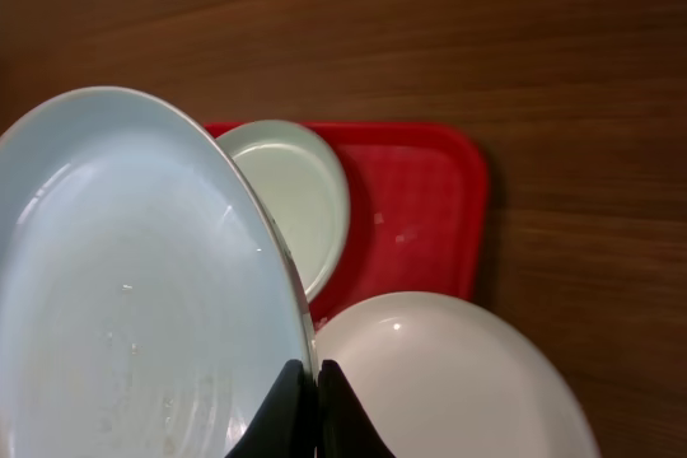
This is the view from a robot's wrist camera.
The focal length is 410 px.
For the fingers to line up with the red tray @ x=417, y=191, the hand should shift 77 mm right.
In the left-right direction, the light blue plate @ x=113, y=280 is displaced from the claw by 63 mm left.
Pointing the fingers straight at the white plate @ x=456, y=383 calls for a shift of 87 mm right and 119 mm down.
In the gripper's forward direction, the gap from the tips to the red tray @ x=417, y=191 measures 219 mm.
The camera is separated from the white plate @ x=456, y=383 by 249 mm.
The camera is separated from the light blue plate @ x=113, y=280 by 131 mm.
